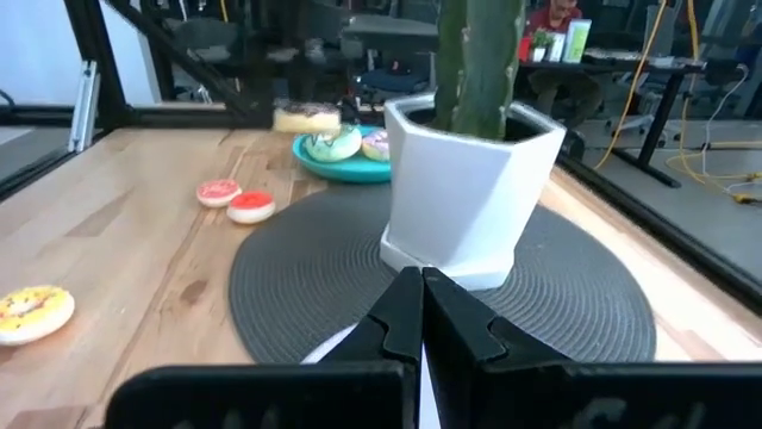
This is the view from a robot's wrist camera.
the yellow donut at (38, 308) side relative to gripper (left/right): Left
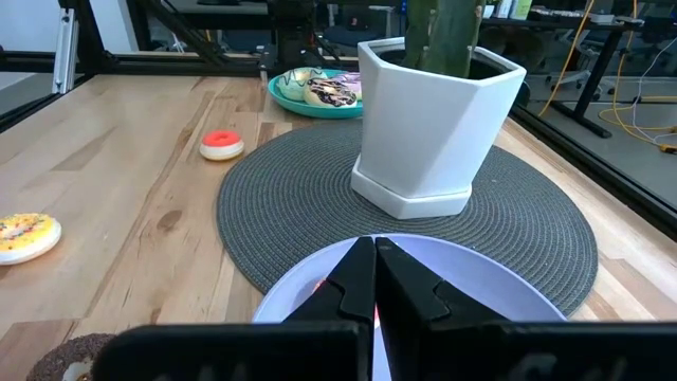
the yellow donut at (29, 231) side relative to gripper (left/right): Left
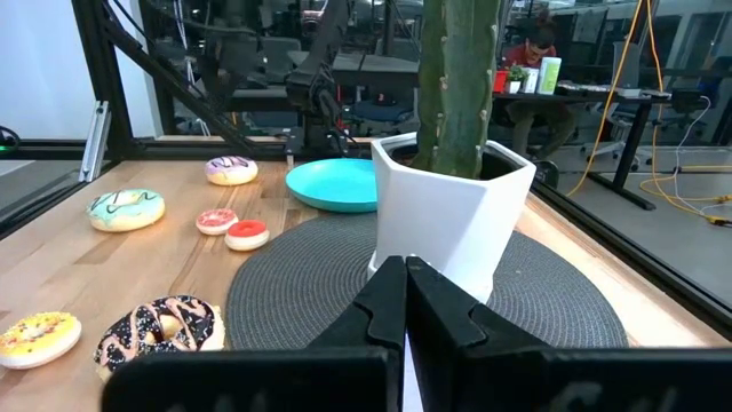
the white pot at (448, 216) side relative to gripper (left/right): Right
